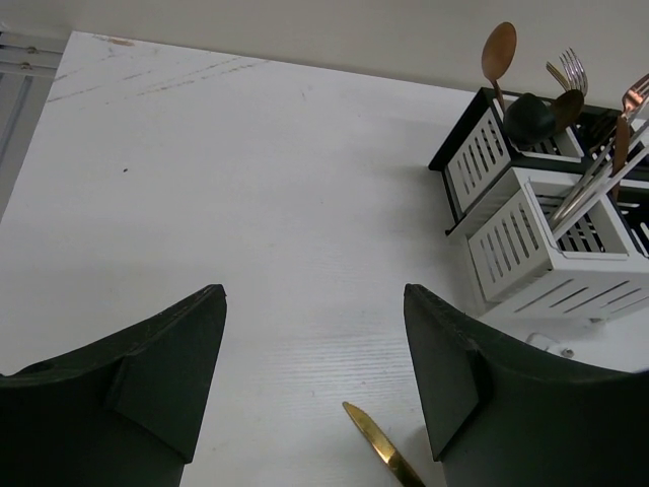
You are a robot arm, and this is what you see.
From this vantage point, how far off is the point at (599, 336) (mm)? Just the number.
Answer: 454
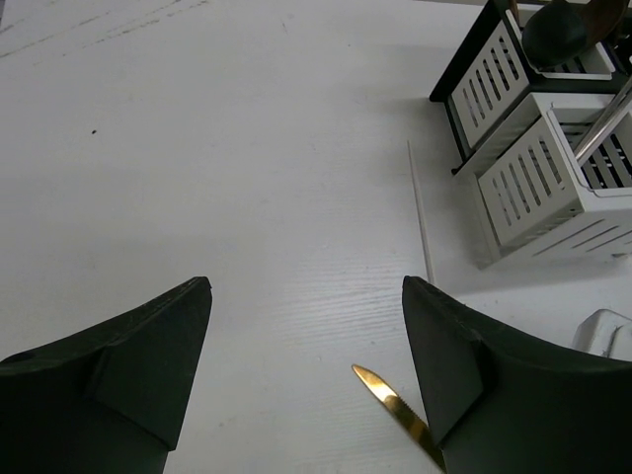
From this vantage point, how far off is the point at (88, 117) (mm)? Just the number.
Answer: 369
